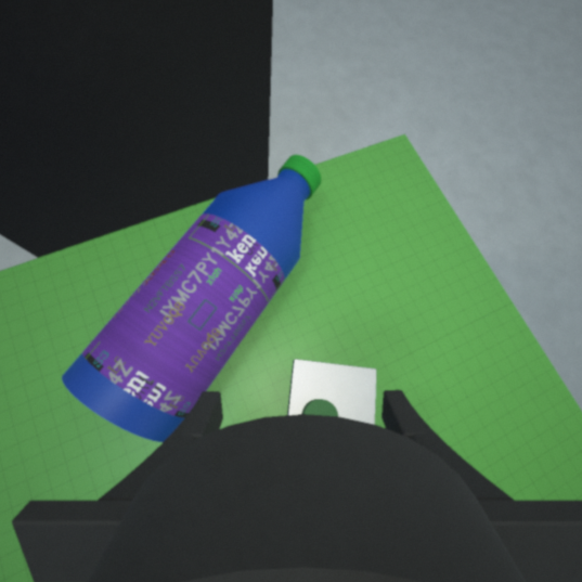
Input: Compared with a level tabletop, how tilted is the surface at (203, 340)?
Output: about 39°
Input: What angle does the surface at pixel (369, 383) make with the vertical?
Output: about 90°
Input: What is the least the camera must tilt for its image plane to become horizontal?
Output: about 19°
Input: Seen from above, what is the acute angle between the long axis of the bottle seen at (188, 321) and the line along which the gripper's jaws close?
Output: about 57°
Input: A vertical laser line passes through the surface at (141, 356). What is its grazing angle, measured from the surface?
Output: about 85°
